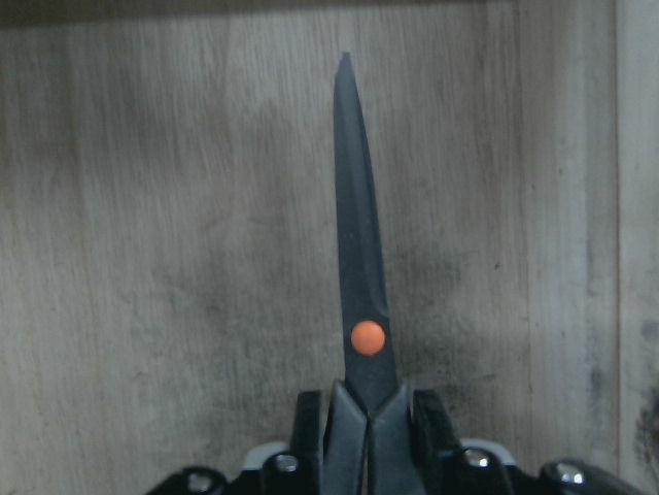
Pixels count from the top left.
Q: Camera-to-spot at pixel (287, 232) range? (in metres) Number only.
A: 0.17
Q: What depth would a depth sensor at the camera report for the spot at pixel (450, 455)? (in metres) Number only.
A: 0.12
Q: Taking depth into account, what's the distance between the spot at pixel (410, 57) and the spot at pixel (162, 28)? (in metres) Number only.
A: 0.08
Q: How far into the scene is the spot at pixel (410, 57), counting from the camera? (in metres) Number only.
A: 0.16
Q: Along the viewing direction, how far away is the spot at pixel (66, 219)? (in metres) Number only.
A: 0.16
